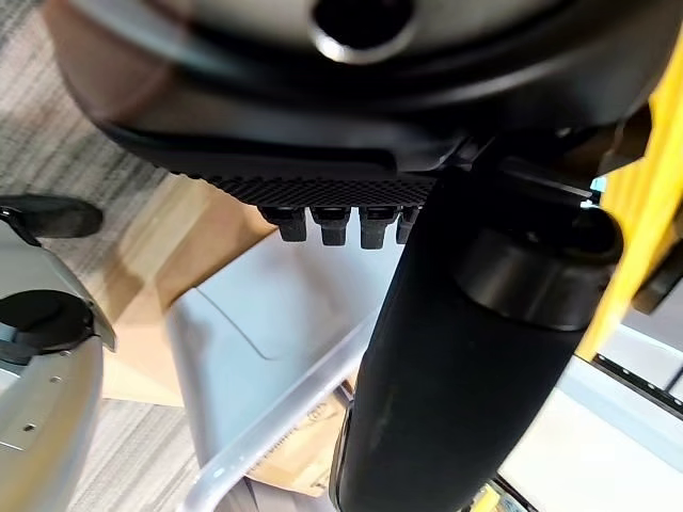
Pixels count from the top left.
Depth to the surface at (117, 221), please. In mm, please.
570 mm
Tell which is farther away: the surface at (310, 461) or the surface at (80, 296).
The surface at (310, 461)
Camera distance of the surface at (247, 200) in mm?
94 mm
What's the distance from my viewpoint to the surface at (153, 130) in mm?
51 mm
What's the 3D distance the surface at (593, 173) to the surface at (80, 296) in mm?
435 mm
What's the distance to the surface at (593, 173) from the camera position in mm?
49 mm
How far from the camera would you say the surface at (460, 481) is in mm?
69 mm
